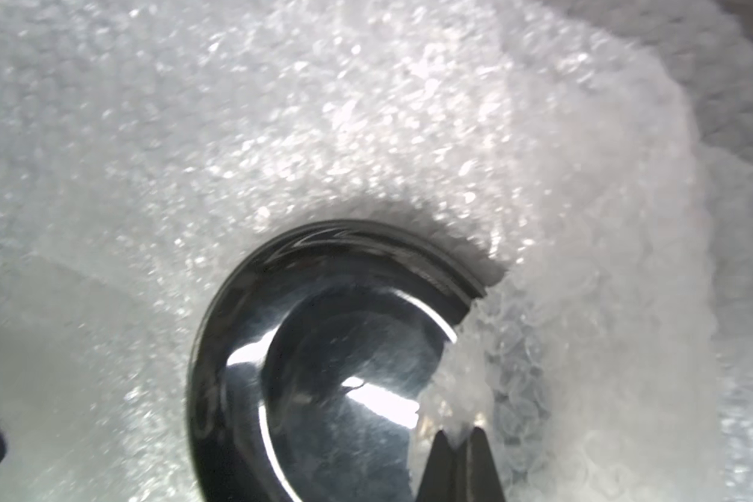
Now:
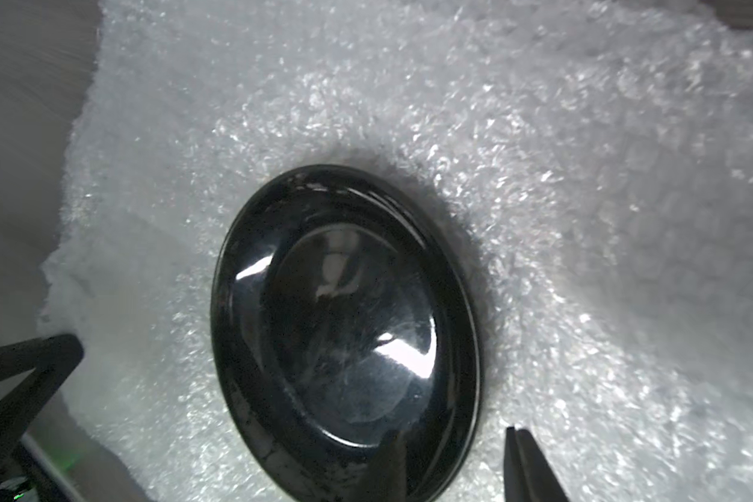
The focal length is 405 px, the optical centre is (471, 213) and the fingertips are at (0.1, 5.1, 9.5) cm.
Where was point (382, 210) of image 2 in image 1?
[426, 276]
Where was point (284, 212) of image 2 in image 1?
[297, 271]
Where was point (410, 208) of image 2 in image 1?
[461, 273]
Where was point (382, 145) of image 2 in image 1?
[426, 200]
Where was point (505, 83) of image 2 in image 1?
[586, 146]
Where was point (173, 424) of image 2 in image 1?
out of view
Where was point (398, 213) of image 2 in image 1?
[446, 280]
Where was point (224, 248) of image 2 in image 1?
[209, 310]
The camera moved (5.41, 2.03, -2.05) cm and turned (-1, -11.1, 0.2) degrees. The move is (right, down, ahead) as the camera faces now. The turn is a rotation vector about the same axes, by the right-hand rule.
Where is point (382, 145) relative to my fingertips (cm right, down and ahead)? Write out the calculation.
Match in image 1: (426, 200)
Lens distortion: small
With the camera's turn undone = (426, 200) rotated by (1, 11.1, -0.2) degrees = (505, 193)
Disparity in x = 505 - 382 = 123 px
Pixels from centre = 505 - 471 = 34 px
Depth = (focal length * move right - pixels from centre * move ahead) / disparity = (405 * 5.41 - 34 * (-2.05)) / 123 = (2191.05 - (-69.7)) / 123 = 2260.75 / 123 = 18.4 cm
Right of the camera: about -4.1 cm
Down from the camera: about -2.9 cm
From the fingertips = (right, down, depth) - fingertips = (-4.1, -2.9, 18.4) - (0.1, 5.1, 9.5) = (-4.2, -8.0, 8.9) cm
Between the fingers? no
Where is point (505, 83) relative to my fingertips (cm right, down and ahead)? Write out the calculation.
Match in image 1: (586, 146)
Lens distortion: small
With the camera's turn undone = (586, 146) rotated by (1, 11.1, -0.2) degrees = (677, 132)
Disparity in x = 677 - 505 = 172 px
Pixels from centre = 677 - 471 = 206 px
Depth = (focal length * move right - pixels from centre * move ahead) / disparity = (405 * 5.41 - 206 * (-2.05)) / 172 = (2191.05 - (-422.3)) / 172 = 2613.35 / 172 = 15.2 cm
Right of the camera: about 1.3 cm
Down from the camera: about -4.5 cm
From the fingertips = (right, down, depth) - fingertips = (1.3, -4.5, 15.2) - (0.1, 5.1, 9.5) = (1.2, -9.6, 5.7) cm
Between the fingers? no
